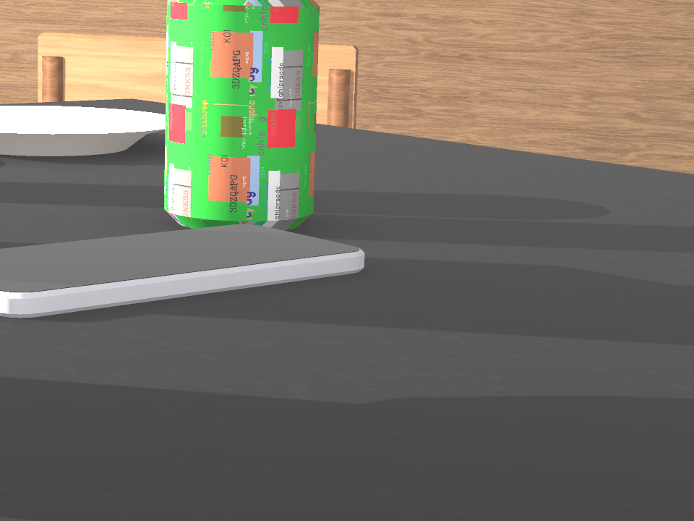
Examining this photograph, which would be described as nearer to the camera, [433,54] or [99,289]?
[99,289]

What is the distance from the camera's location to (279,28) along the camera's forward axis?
2.207 feet

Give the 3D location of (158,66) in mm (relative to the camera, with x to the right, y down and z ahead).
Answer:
(-243, -250, 2105)

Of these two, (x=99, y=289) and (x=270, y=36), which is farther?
(x=270, y=36)

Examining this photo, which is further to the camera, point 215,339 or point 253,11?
point 253,11

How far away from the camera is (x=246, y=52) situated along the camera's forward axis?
2.198ft

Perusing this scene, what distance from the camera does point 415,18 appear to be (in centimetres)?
296.8

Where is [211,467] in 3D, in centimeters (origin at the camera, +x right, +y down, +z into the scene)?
(-3.1, 4.7, 37.1)

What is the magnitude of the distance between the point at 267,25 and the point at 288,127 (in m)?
0.044

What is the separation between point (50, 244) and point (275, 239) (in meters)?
0.087

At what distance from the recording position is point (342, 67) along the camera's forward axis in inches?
81.38

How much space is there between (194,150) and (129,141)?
0.912 feet

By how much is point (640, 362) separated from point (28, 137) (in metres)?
0.500

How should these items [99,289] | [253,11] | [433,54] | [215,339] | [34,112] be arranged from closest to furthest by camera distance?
[215,339]
[99,289]
[253,11]
[34,112]
[433,54]

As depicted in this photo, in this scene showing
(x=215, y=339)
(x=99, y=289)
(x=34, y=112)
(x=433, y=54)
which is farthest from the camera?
(x=433, y=54)

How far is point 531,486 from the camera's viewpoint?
36.5cm

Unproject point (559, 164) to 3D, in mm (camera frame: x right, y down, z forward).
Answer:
(127, -57, 971)

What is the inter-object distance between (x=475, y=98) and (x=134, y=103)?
1759 mm

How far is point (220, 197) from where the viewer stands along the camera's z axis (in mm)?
681

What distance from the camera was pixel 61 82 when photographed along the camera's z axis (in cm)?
212.6

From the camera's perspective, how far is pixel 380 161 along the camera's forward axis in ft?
3.144

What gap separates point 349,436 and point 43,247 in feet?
0.750

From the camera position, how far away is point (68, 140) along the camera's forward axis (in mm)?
912
